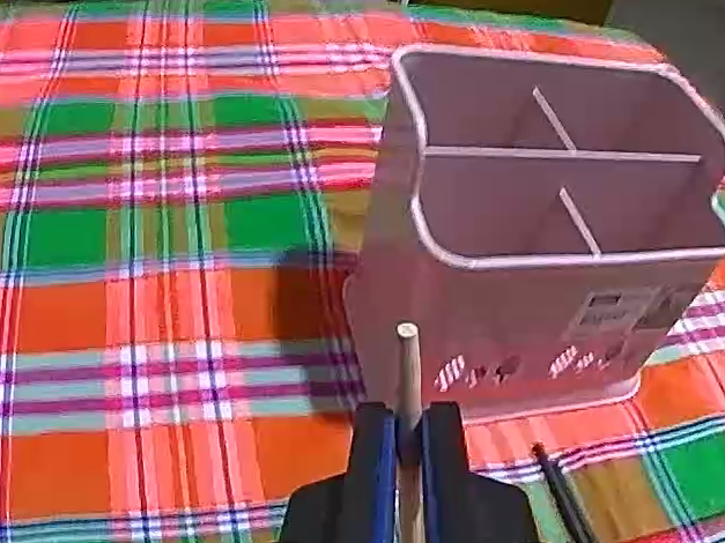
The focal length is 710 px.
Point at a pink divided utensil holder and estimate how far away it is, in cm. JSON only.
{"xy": [546, 225], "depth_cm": 30.9}
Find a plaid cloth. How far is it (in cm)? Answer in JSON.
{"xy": [31, 350], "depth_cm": 29.7}
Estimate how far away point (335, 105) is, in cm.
47.5
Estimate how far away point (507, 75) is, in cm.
31.0
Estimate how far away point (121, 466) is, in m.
0.270
